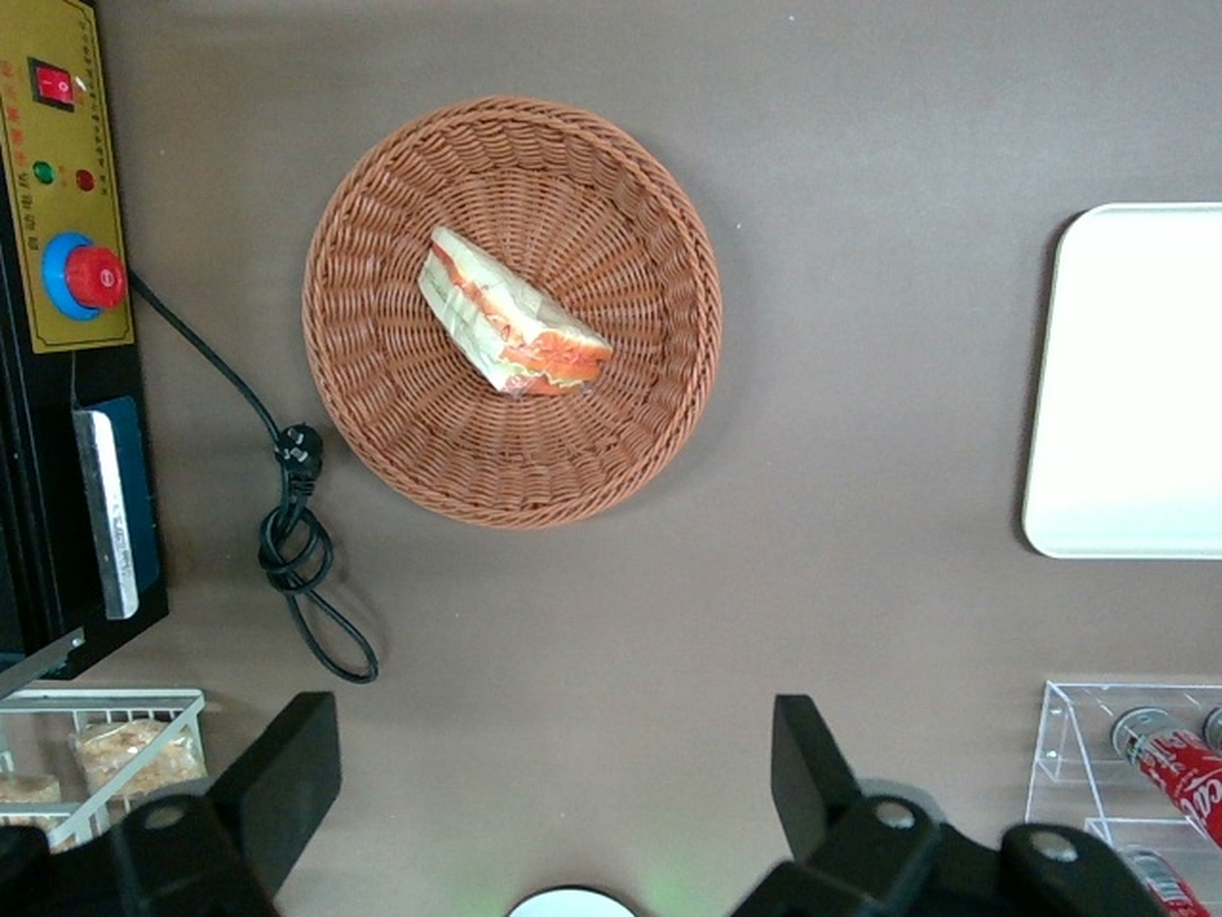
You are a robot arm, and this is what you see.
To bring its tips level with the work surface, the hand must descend 42 centimetres.
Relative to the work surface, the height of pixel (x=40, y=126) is 9 centimetres.
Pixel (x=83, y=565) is 10 centimetres above the work surface.
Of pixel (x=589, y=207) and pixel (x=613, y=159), pixel (x=589, y=207) is lower.
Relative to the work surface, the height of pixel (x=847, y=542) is 0 centimetres.
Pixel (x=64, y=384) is 9 centimetres above the work surface.
